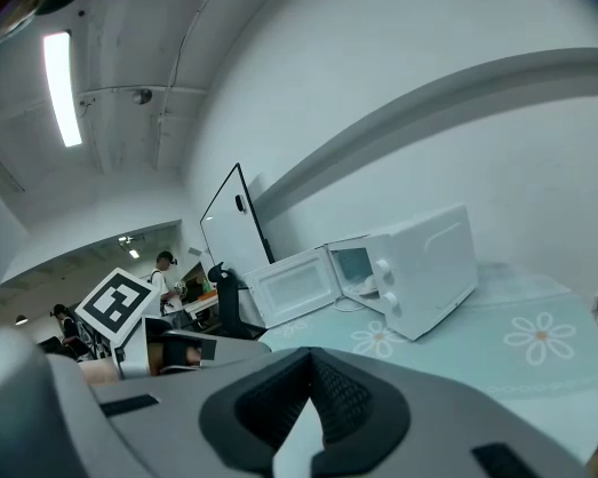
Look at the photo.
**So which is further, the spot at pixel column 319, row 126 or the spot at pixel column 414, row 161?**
spot at pixel column 319, row 126

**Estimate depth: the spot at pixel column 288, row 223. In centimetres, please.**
137

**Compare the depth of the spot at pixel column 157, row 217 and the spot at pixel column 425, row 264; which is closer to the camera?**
spot at pixel column 425, row 264

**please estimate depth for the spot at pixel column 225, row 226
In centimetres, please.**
151

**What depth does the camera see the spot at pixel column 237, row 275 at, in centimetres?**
158

